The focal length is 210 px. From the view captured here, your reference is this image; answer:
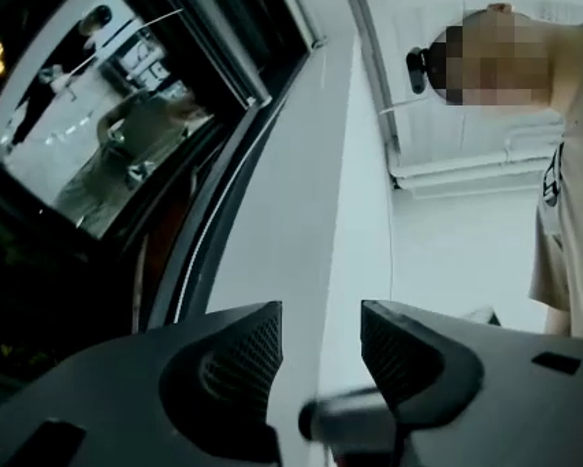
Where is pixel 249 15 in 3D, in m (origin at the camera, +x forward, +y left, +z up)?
(0.738, 0.268, 1.108)

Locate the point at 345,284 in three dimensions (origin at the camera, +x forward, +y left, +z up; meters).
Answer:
(0.313, -0.082, -0.080)

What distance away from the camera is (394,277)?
1025 mm

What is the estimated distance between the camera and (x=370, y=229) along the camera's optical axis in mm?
519

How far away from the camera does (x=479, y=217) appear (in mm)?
1418

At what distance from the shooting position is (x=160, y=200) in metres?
0.507

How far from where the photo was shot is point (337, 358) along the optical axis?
0.862 ft

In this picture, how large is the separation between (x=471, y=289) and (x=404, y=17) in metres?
2.033

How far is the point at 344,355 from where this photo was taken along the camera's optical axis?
283 millimetres

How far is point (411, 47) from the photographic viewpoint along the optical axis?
2.963 feet

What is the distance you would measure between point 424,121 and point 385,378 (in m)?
1.997

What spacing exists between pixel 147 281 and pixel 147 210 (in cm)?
20.5

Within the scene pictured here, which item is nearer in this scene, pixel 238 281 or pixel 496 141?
pixel 238 281

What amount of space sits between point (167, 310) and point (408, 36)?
1.774 metres

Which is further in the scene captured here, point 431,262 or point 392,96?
point 431,262

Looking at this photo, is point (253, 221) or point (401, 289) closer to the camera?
point (253, 221)

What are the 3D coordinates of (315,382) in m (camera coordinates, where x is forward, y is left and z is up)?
(0.225, -0.023, -0.179)

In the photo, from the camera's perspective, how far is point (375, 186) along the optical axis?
0.696 metres

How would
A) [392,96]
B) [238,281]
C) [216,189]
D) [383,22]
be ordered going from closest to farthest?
[238,281] < [216,189] < [383,22] < [392,96]

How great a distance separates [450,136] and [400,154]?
0.551 metres

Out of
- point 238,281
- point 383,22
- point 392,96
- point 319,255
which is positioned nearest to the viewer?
point 319,255

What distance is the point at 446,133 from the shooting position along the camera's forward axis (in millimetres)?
1419

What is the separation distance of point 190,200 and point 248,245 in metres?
0.154
